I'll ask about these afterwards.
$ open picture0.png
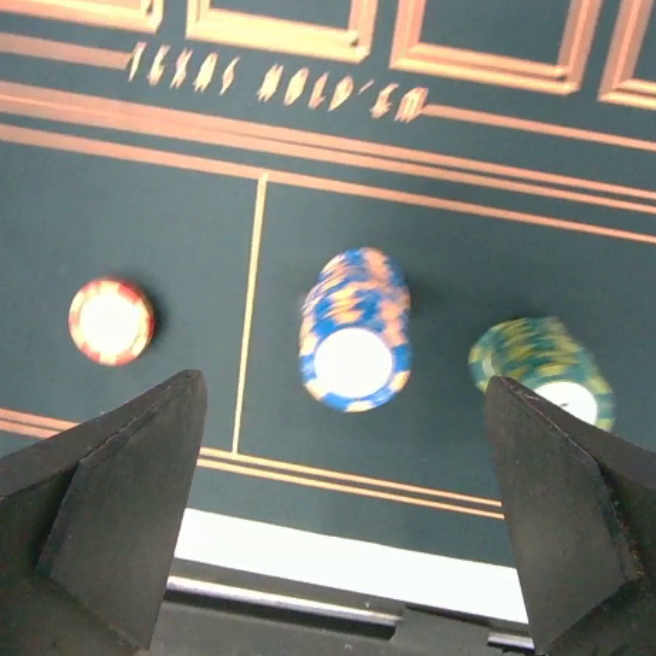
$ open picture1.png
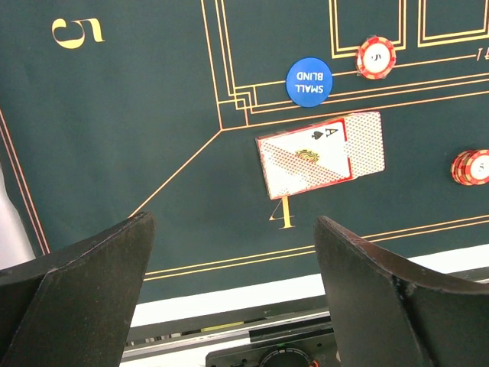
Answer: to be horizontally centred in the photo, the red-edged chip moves left.
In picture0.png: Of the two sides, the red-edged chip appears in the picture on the left.
